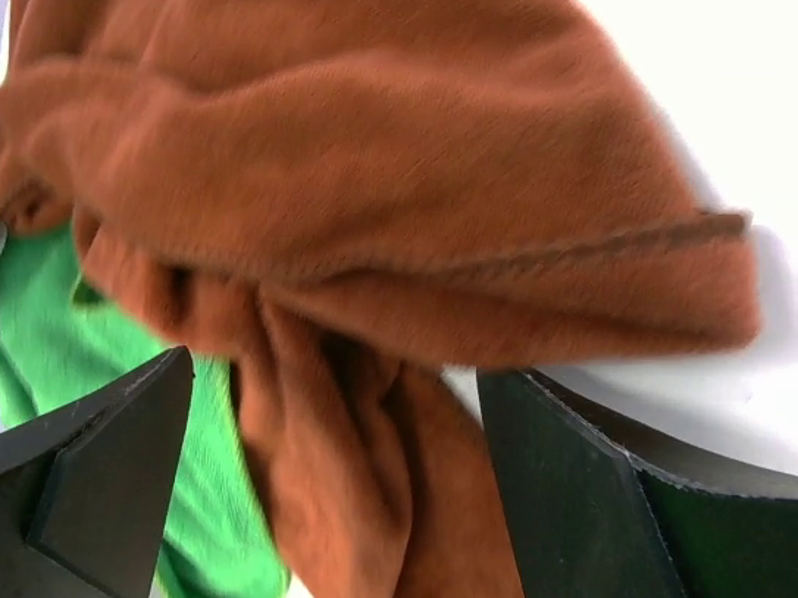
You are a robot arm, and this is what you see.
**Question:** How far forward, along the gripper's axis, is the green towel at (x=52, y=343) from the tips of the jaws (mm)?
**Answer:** 59

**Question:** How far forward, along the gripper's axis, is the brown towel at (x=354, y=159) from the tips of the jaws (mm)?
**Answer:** 27

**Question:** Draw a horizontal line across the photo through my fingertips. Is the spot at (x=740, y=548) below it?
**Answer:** yes

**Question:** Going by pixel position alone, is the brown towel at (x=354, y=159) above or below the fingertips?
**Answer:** above

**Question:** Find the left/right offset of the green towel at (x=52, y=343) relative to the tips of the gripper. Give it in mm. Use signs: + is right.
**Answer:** -122

